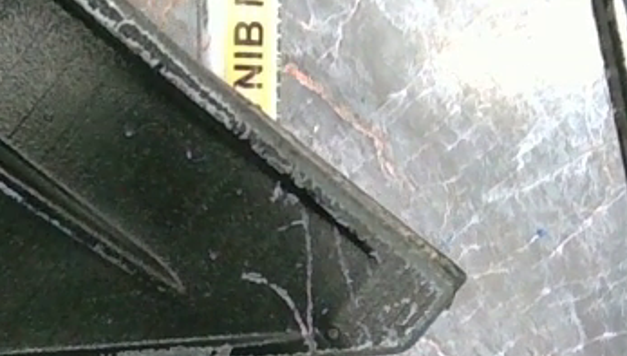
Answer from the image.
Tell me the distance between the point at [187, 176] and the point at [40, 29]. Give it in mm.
About 25 mm.
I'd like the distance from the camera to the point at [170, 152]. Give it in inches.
The point at [170, 152] sits about 3.8 in away.
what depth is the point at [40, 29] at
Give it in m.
Close to 0.091 m.
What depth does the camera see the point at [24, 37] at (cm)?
Maybe 9.0 cm.
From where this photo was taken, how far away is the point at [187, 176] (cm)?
Maybe 9.7 cm.
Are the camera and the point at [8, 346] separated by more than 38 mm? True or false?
true
